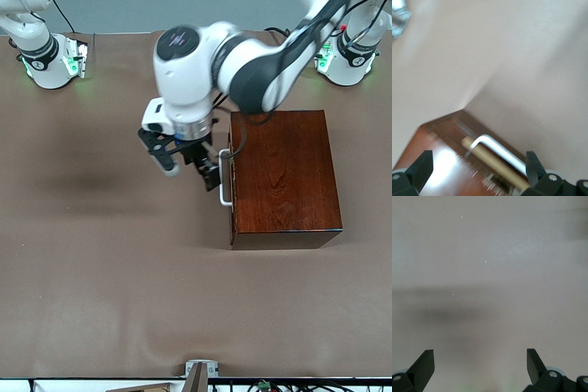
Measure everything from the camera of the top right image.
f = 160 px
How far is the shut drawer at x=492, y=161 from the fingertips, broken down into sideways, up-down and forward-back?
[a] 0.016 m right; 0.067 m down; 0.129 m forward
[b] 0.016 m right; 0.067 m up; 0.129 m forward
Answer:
[a]
